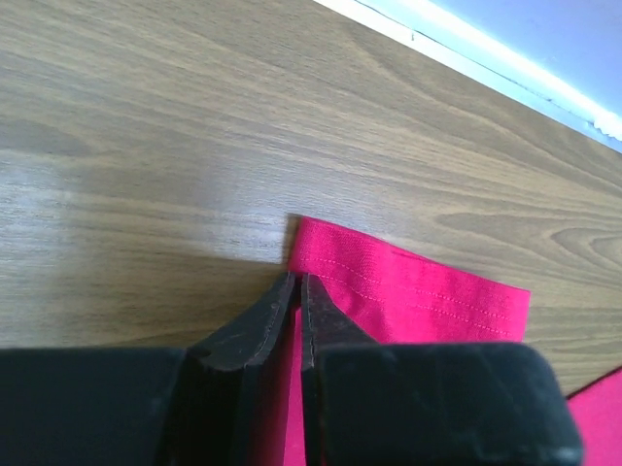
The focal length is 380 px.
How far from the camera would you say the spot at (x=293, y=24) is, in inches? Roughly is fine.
5 in.
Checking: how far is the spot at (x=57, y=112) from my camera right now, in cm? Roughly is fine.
11 cm.
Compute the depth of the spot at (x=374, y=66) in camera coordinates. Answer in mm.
158 mm.
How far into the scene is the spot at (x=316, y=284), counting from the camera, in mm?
125 mm.
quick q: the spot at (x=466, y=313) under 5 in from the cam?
No.
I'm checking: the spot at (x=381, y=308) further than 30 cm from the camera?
No.
